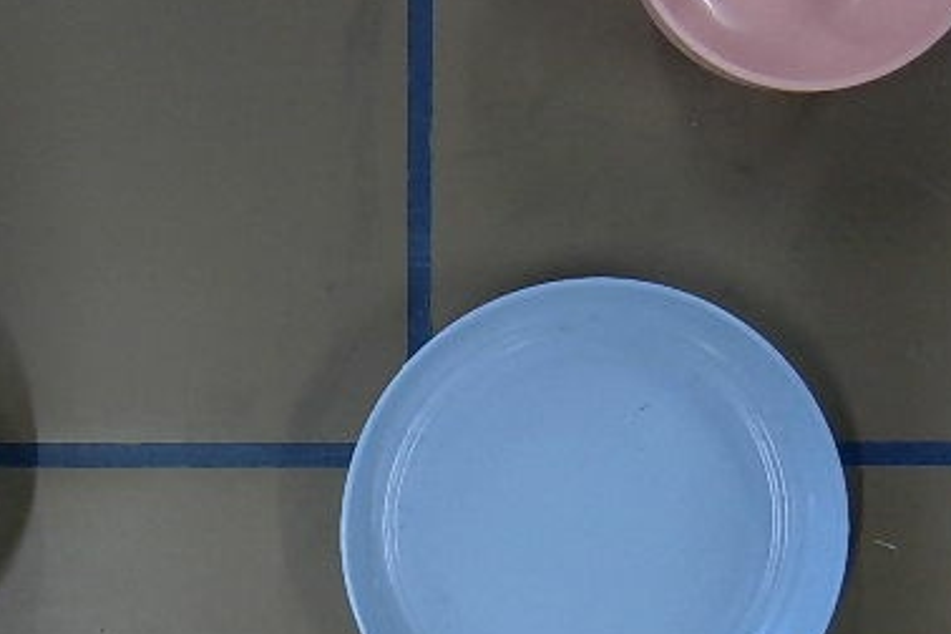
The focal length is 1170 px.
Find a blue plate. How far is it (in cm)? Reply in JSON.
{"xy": [595, 527], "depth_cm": 48.4}
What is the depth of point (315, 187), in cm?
47.7
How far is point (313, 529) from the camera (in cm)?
48.7
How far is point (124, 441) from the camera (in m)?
0.483
